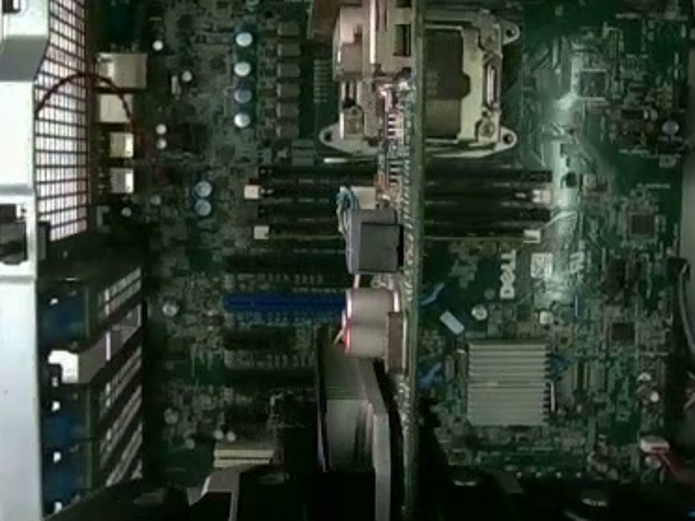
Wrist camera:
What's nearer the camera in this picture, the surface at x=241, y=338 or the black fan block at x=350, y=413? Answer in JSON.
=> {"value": "black fan block at x=350, y=413"}
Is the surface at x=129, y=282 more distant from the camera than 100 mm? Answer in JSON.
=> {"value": true}
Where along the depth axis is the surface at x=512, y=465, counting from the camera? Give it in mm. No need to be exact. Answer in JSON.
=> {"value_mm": 413}
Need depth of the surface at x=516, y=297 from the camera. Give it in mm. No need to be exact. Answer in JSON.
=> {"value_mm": 402}
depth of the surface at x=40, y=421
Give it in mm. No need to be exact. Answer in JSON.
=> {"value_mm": 244}
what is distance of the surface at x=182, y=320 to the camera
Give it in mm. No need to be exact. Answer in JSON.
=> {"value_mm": 393}
